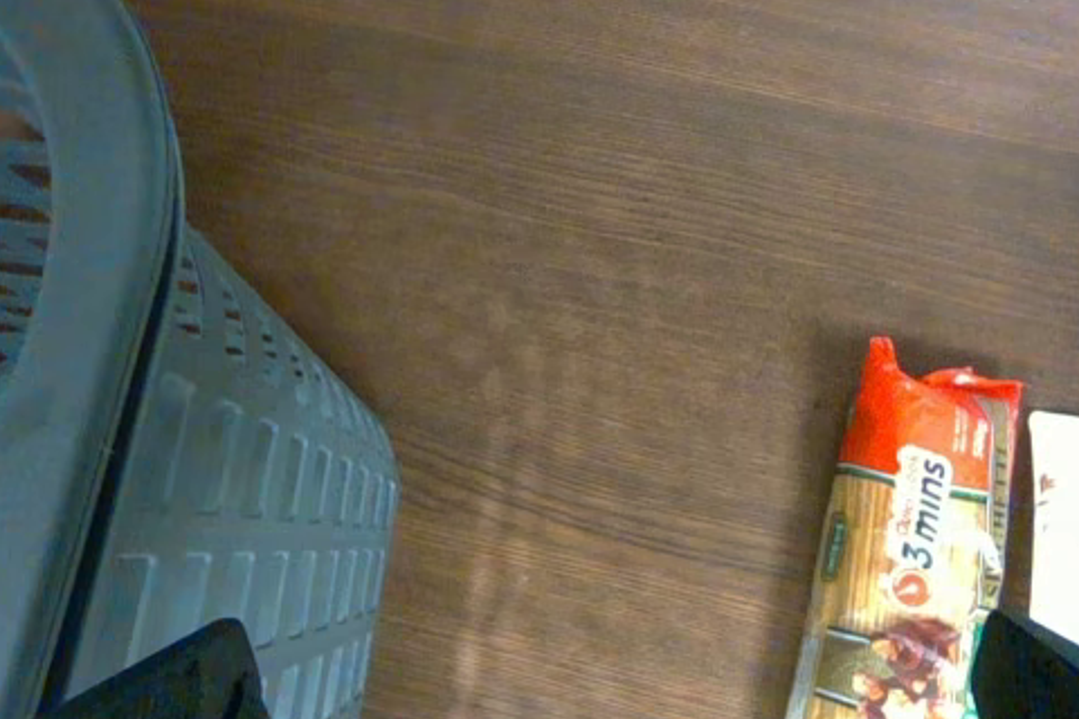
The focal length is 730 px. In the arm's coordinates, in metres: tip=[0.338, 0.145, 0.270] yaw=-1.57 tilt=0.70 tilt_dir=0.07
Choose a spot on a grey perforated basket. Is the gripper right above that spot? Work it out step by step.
Grey perforated basket: at (66, 450)
Spot straight below the gripper: (648, 600)
Offset right in the picture ≈ -0.066 m
Offset up in the picture ≈ 0.025 m
Picture right, in the arm's axes = (cos(yaw), sin(yaw)) = (cos(-1.57), sin(-1.57)) = (0.001, -1.000)
Picture up, in the arm's axes = (-sin(yaw), cos(yaw)) = (1.000, 0.001)
Move = offset right × picture right + offset up × picture up = -0.066 × (0.001, -1.000) + 0.025 × (1.000, 0.001) = (0.025, 0.066) m
New position = tip + move = (0.338, 0.145) + (0.025, 0.066) = (0.363, 0.211) m
Length of the move = √(0.025² + 0.066²) = 0.071 m
Lined up (within 0.02 m)? 0.071 ≥ 0.02, so no
